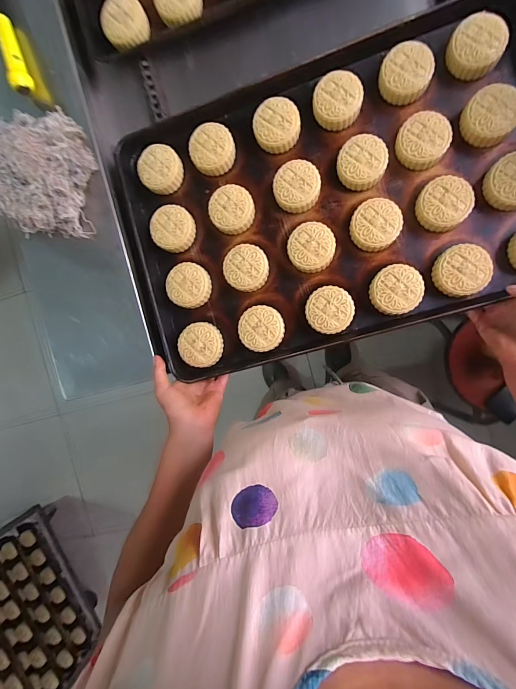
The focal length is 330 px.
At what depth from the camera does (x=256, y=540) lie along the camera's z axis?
23.1 cm

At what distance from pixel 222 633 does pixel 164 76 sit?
2.290ft

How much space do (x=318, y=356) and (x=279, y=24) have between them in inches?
40.67

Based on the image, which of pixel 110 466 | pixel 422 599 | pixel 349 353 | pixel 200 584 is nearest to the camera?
pixel 422 599

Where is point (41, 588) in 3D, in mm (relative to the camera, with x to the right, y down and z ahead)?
(-889, 1001, 1369)

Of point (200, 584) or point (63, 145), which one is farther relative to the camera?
point (63, 145)

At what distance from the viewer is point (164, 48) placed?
53.2 cm

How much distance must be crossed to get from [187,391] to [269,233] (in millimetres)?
269

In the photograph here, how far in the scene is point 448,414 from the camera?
1019 mm

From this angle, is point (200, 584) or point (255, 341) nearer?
point (200, 584)

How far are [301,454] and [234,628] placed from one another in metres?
0.130

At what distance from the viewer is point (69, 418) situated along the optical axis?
160.3 centimetres

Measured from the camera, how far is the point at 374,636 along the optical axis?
0.576ft

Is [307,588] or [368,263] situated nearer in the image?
[307,588]

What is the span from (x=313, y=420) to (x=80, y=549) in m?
1.863

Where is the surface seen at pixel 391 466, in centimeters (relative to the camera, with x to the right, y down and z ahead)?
(10.5, 9.6, 26.1)

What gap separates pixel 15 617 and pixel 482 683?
1.744 m

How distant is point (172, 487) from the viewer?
1.368 feet

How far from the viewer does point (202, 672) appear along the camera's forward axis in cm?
17.8

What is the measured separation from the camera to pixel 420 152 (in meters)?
0.447

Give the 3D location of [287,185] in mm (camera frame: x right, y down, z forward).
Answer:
(42, -226, 476)

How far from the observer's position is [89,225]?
0.535 meters

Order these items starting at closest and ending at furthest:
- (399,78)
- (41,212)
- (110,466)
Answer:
(399,78) < (41,212) < (110,466)
